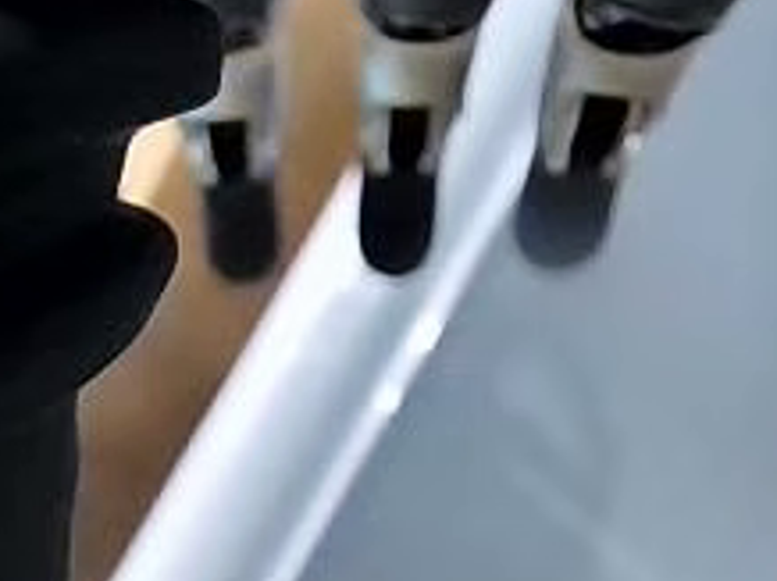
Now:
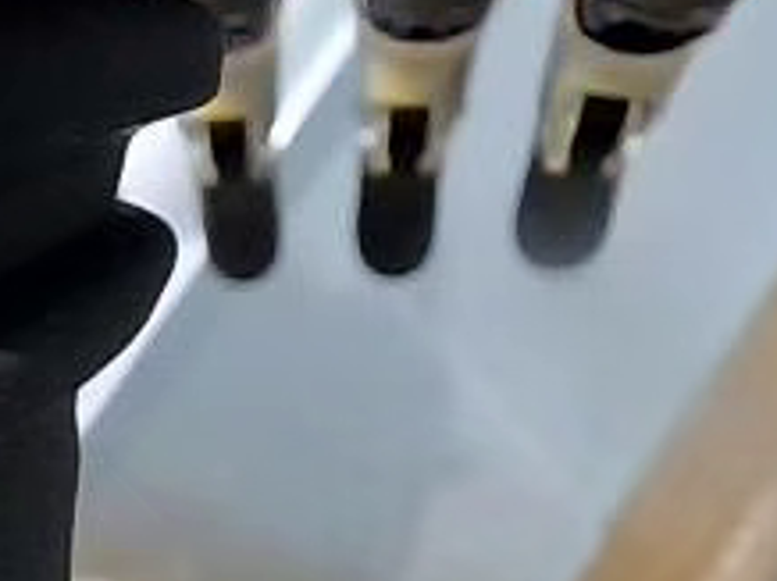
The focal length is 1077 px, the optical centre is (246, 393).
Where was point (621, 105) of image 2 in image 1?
on the gripper
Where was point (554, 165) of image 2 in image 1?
on the gripper
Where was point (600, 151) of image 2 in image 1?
on the gripper
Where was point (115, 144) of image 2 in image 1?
on the gripper
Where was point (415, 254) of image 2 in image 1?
on the gripper
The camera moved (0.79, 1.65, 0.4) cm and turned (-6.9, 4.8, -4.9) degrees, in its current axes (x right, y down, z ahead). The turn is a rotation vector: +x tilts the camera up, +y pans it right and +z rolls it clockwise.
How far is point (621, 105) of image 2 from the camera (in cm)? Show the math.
Match in image 1: it moves with the camera, so can't triangulate
Depth ≈ 14.5 cm
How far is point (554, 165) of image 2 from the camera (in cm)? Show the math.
Match in image 1: it moves with the camera, so can't triangulate
Depth ≈ 16.5 cm
